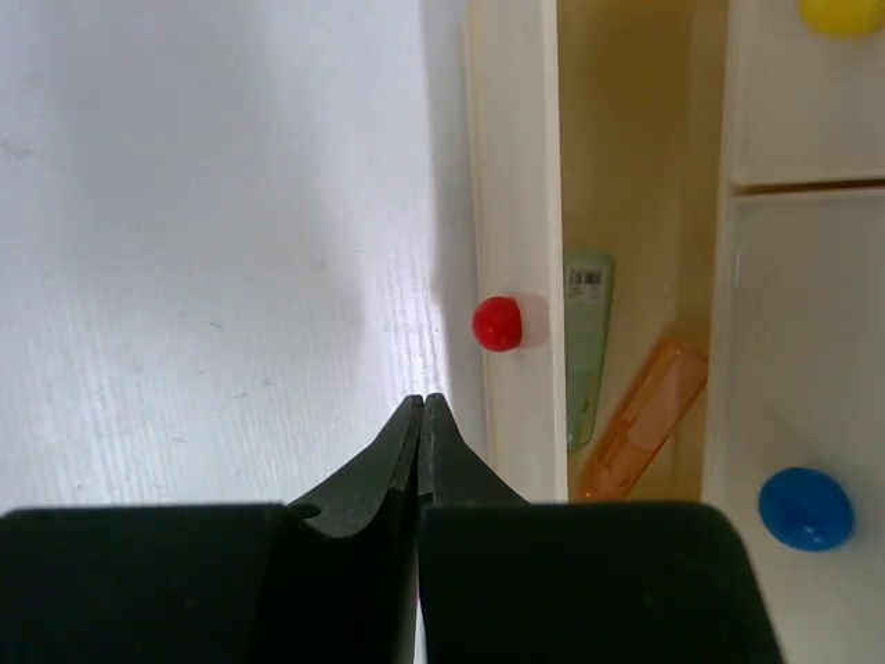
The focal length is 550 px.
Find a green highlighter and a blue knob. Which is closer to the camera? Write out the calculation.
Green highlighter: pixel (588, 270), depth ≈ 22.7 cm
Blue knob: pixel (806, 511), depth ≈ 12.2 cm
Depths: 12.2 < 22.7
Closer to the camera: blue knob
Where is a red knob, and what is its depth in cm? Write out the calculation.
Location: (495, 317)
Opposite edges: (494, 298), (499, 351)
Size in the image = √((499 - 494)² + (351 - 298)²) = 53 px
Actual size ≈ 1.8 cm
Depth = focal length · actual size / size in the image = 550 · 1.8 / 53 = 18.7 cm
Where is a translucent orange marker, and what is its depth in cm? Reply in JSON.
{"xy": [671, 379], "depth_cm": 24.4}
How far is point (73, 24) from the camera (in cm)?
17.4
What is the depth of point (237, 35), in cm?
18.4
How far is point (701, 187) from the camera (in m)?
0.226
